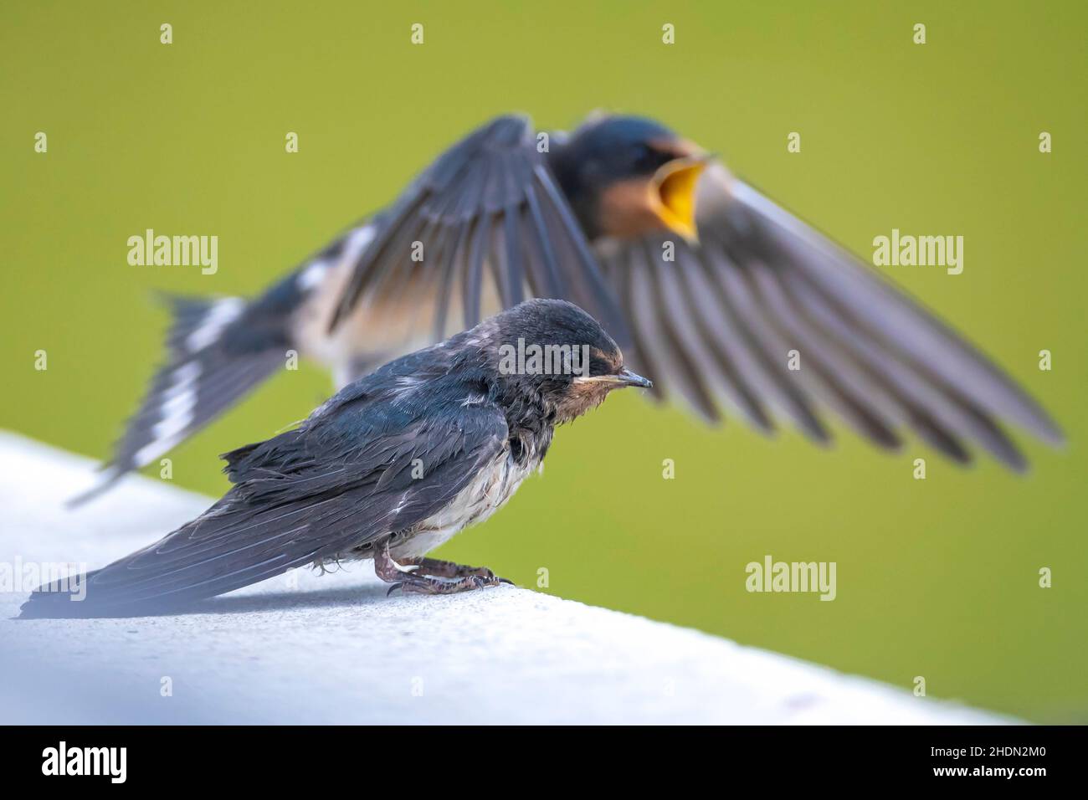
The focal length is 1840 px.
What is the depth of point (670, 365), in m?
0.471
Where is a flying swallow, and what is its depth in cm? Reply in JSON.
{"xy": [628, 272], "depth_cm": 49.0}
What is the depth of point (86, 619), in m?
0.319
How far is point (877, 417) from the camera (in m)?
0.445
